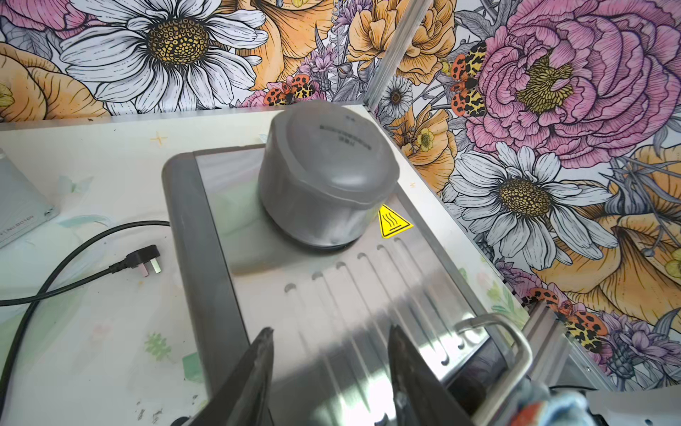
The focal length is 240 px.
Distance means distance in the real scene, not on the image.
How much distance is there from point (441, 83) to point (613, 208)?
0.45 metres

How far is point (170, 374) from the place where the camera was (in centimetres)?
29.2

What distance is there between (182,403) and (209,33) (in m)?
0.56

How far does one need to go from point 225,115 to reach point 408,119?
543 millimetres

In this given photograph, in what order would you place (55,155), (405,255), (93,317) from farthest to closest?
(55,155), (93,317), (405,255)

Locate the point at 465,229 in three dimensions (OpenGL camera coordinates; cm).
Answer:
(38.9, -6.4, -70.3)

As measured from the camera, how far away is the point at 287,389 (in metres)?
0.10

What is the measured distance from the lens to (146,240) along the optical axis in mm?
364

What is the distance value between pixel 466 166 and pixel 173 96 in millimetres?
735

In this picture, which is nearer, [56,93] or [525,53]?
[56,93]

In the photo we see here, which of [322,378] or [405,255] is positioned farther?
[405,255]

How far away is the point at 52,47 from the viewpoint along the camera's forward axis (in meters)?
0.37

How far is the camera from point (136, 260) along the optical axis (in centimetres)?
32.3

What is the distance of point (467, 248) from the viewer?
1.958 ft

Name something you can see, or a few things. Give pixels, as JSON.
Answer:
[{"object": "bent steel bar", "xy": [526, 356]}]

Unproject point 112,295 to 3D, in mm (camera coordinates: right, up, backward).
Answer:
(-290, -110, -314)

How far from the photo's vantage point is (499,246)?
2.096 feet

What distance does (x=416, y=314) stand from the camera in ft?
0.46
